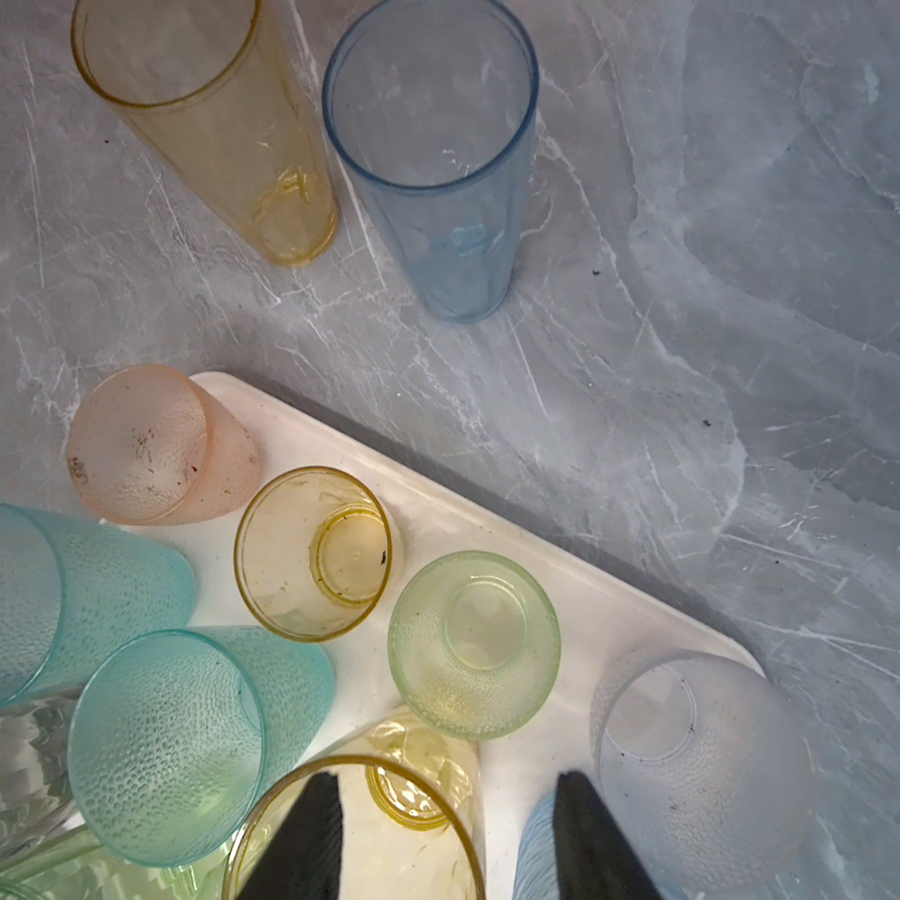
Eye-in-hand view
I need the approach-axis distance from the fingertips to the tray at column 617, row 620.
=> Estimated 17.8 centimetres.
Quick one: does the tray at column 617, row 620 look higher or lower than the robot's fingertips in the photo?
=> The tray at column 617, row 620 is higher in the photo.
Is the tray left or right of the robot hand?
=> Looks like right.
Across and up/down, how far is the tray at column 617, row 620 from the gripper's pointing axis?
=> It's 9.0 centimetres right and 11.3 centimetres down.
